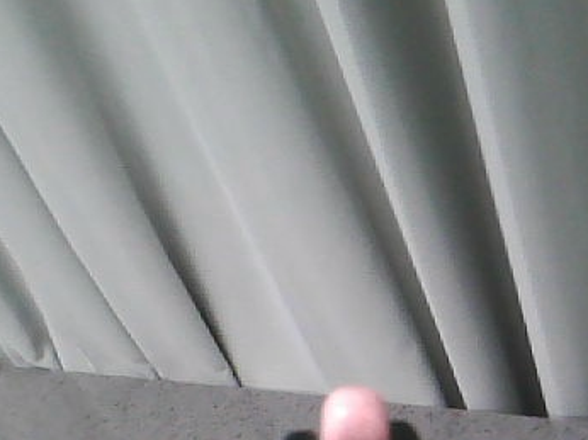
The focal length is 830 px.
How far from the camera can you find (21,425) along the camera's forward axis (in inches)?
31.04

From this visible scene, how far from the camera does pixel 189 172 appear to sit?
2.022ft

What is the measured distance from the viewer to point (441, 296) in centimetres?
56.1

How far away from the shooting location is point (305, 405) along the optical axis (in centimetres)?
66.9

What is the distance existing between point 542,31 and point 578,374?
236mm

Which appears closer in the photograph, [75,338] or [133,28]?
[133,28]

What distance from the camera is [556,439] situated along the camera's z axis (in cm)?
54.3

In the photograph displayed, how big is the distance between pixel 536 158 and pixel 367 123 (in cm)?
10.2

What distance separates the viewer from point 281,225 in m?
0.579

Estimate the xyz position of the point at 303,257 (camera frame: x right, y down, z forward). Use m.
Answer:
(0.007, 0.026, 0.587)

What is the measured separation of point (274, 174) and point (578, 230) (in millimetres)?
198

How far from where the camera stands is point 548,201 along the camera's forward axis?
0.498 m

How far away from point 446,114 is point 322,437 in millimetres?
438

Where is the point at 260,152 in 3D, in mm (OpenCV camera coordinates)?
(-21, -44, 553)

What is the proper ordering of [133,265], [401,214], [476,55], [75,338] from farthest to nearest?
[75,338] → [133,265] → [401,214] → [476,55]

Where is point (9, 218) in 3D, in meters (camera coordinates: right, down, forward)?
(-0.241, -0.001, 0.731)

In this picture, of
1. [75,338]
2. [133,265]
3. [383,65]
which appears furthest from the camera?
[75,338]

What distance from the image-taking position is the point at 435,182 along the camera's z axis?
1.725 ft

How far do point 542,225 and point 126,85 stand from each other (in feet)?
1.003

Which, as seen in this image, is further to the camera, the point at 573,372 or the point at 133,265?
the point at 133,265

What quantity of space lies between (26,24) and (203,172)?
15.6 cm

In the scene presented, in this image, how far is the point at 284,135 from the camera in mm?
541

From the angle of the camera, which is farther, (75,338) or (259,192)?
(75,338)
